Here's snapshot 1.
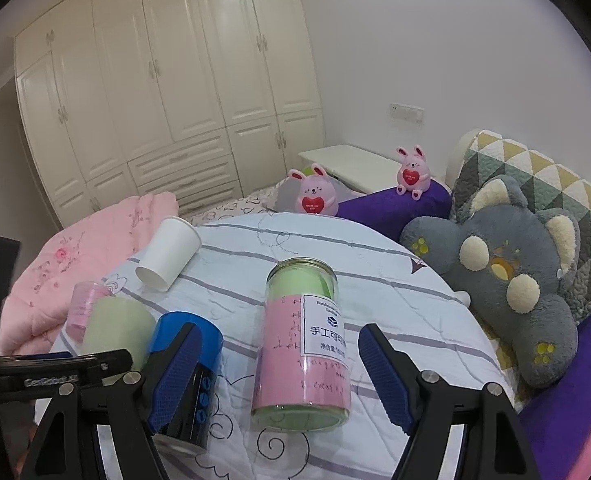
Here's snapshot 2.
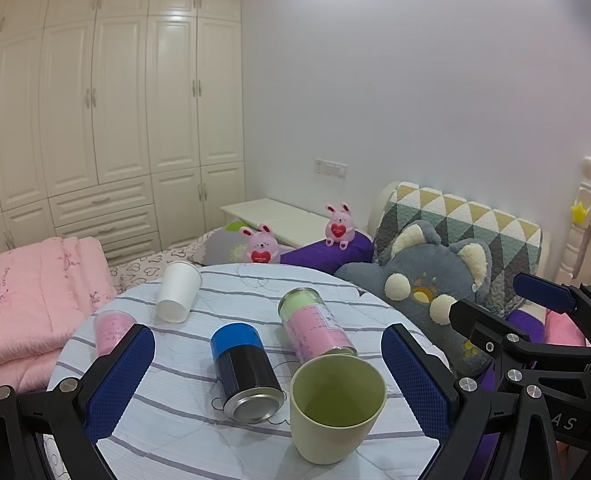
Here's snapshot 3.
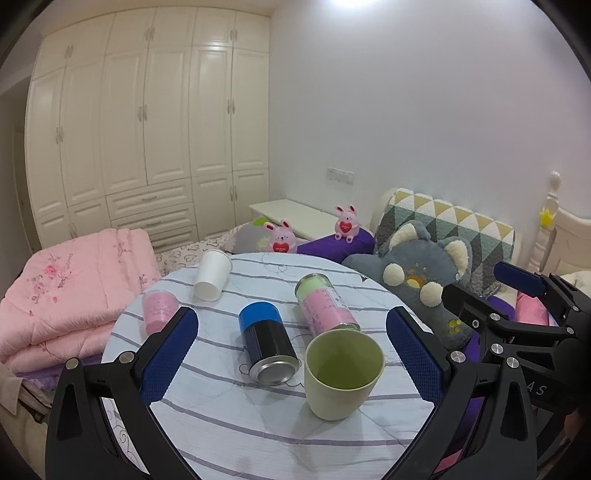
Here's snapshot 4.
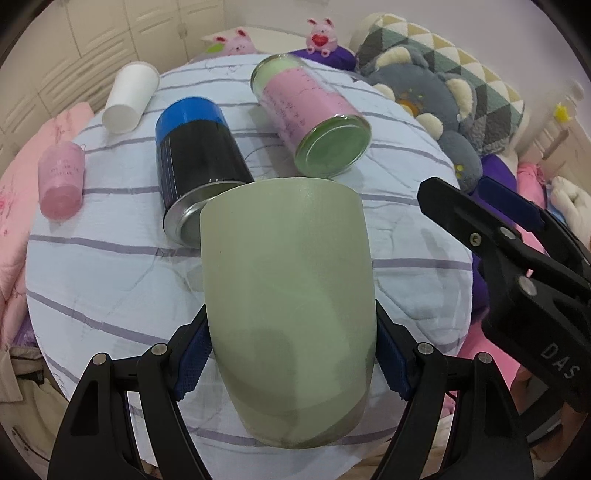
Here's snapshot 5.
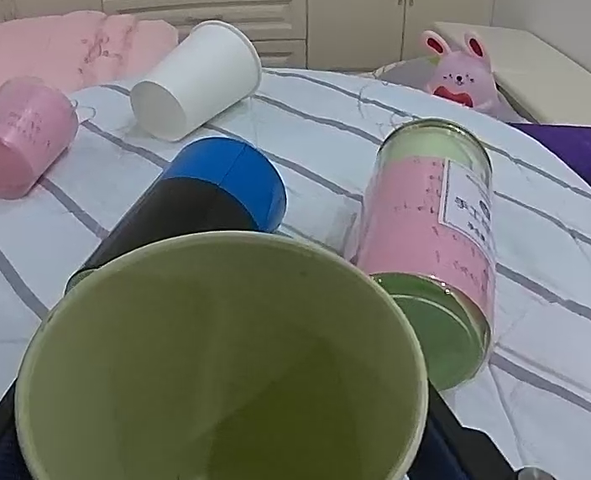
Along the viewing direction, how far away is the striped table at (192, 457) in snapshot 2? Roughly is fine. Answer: That's 8 inches.
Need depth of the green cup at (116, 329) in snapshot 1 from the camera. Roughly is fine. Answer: I'd say 7 inches.
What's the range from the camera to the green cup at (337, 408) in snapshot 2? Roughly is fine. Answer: Roughly 9 inches.
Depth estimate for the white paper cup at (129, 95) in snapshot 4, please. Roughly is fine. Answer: I'd estimate 7 inches.
